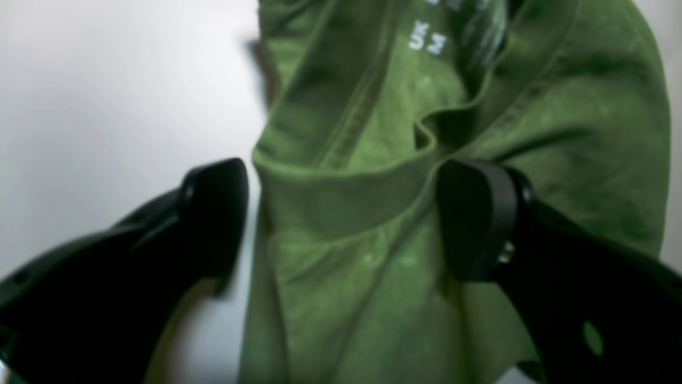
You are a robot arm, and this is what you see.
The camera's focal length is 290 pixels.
| the spot at (132, 195) distance to camera | 0.106 meters |
| the spot at (185, 356) distance to camera | 0.108 meters |
| the spot at (451, 110) distance to camera | 0.110 meters |
| the spot at (50, 100) distance to camera | 0.099 meters |
| the spot at (17, 197) distance to camera | 0.095 meters |
